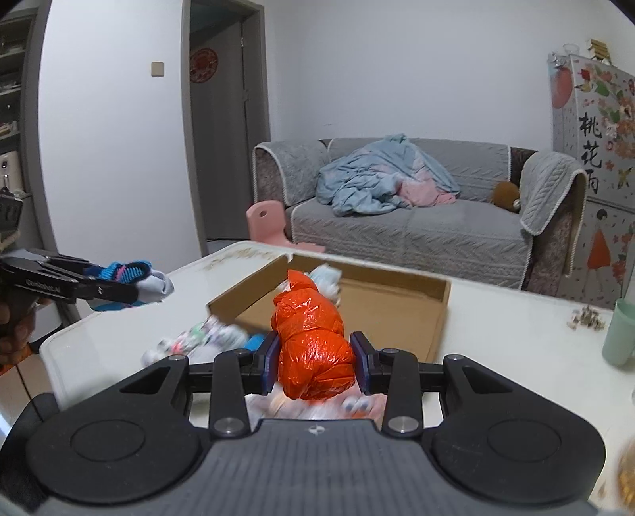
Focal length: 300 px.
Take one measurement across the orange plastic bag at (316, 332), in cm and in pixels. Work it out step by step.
True size ≈ 2.9 cm
Opposite edges: (280, 338), (343, 329)
Size in pixels = √((343 - 280)² + (338 - 329)²) = 64 px
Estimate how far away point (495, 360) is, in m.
0.337
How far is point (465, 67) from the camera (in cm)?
129.8
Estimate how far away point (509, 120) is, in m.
1.300
